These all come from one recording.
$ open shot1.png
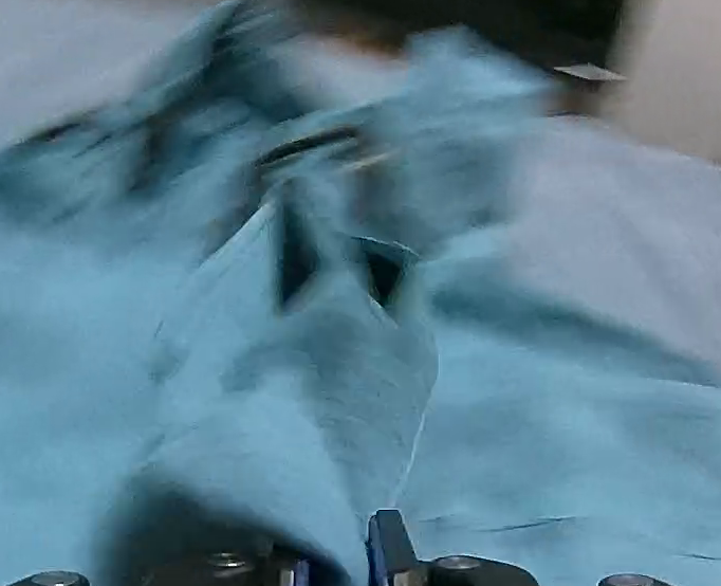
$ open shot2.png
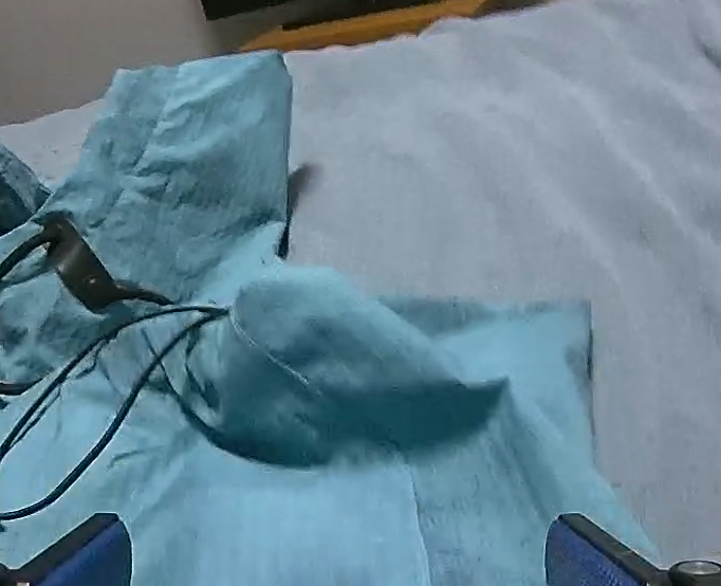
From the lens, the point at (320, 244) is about 41.7 centimetres away.
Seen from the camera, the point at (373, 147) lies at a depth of 53.3 centimetres.
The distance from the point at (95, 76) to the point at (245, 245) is 205.2 centimetres.
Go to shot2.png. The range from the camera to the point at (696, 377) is 25.0 centimetres.
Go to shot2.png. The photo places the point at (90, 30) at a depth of 214.6 centimetres.
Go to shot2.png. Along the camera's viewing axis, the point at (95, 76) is 220.9 centimetres out.
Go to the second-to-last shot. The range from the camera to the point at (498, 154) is 47.9 centimetres.
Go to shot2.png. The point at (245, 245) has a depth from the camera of 40.0 centimetres.
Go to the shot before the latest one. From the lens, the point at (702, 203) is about 68.5 centimetres away.
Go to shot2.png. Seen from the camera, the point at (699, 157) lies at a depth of 39.9 centimetres.
